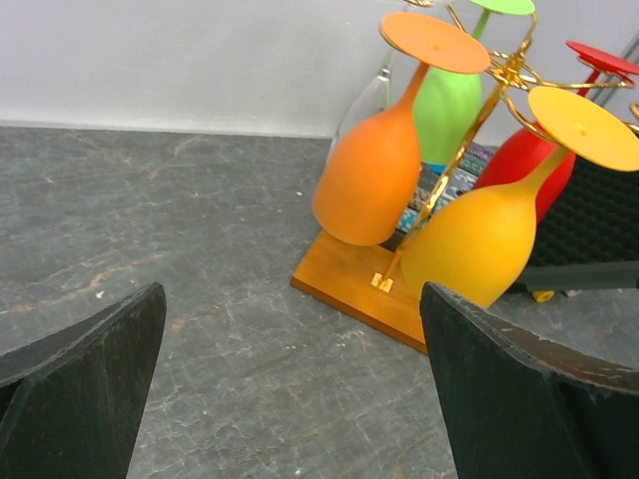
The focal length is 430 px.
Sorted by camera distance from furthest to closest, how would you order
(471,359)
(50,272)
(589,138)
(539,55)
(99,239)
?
(539,55) > (99,239) > (50,272) > (589,138) > (471,359)

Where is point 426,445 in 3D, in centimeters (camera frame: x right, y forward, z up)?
(11.3, 45.6, -21.7)

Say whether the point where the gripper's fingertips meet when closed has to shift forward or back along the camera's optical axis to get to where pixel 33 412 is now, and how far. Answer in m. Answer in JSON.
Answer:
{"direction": "back", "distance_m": 0.078}

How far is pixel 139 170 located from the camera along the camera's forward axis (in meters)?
0.628

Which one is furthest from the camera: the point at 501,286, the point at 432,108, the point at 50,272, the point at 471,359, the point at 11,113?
the point at 11,113

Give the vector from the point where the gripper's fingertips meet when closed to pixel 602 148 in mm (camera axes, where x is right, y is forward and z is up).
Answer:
(168, 99, 71)

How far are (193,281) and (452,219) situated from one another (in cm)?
32.8

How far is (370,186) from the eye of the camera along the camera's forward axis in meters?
0.339

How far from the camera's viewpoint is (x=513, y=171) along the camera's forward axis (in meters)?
0.443

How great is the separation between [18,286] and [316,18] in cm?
55.4

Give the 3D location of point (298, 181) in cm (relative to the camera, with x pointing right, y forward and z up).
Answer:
(-3.6, 69.8, 9.4)

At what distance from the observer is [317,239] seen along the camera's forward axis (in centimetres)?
59.0

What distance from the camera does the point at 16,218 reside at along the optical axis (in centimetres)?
52.0

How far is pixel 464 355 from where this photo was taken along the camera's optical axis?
11.1cm

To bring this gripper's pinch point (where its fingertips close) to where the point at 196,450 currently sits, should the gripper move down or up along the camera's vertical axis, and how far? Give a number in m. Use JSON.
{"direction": "down", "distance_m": 0.180}

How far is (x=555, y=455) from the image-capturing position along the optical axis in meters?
0.074

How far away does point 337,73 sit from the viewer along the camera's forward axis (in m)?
0.746

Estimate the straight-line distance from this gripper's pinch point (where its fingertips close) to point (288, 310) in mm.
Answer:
385

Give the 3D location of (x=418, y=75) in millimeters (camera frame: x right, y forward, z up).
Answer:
(68, 297, 112)

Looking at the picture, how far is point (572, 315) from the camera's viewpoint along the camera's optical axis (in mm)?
641

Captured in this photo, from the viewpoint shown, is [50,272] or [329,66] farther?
[329,66]

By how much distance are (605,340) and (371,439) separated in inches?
15.65

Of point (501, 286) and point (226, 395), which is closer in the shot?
point (501, 286)

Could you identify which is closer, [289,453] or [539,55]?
[289,453]

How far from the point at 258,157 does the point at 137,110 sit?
21.3 centimetres

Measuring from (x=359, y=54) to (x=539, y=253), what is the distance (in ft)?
1.399

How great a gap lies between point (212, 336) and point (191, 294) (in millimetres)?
62
